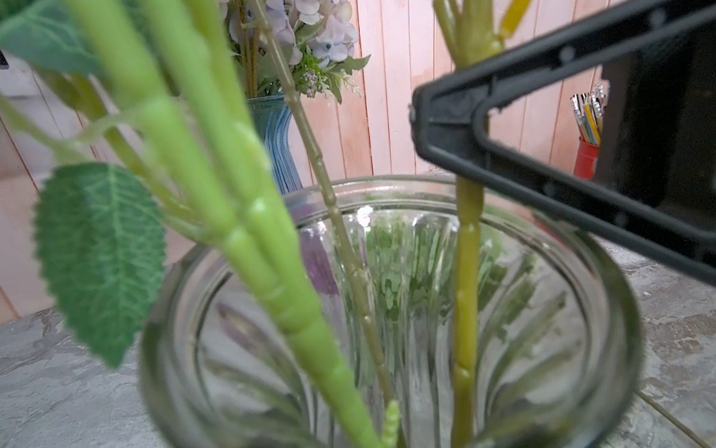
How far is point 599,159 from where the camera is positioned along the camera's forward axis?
0.076 m

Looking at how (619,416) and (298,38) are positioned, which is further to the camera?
(298,38)

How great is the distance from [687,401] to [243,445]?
0.353 metres

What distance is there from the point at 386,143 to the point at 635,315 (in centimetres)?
63.4

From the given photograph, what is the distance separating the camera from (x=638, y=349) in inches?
2.39

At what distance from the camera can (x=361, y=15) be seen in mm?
573

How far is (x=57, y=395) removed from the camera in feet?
1.104

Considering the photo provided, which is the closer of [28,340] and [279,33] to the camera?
[279,33]

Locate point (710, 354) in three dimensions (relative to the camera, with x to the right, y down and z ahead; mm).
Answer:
(325, 113, 271)

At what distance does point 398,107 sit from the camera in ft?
2.185

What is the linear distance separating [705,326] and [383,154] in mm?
535

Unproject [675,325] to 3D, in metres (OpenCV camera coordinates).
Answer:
(0.321, 0.096, 0.302)

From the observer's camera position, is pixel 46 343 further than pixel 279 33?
Yes

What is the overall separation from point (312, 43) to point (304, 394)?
277mm

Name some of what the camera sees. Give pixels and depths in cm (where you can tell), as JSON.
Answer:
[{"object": "thick hydrangea stem", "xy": [467, 276]}, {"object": "thin loose stem", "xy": [703, 445], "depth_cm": 21.3}]

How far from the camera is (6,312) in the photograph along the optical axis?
460mm

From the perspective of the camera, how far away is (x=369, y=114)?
25.14 inches

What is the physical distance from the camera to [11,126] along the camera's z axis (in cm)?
41.7
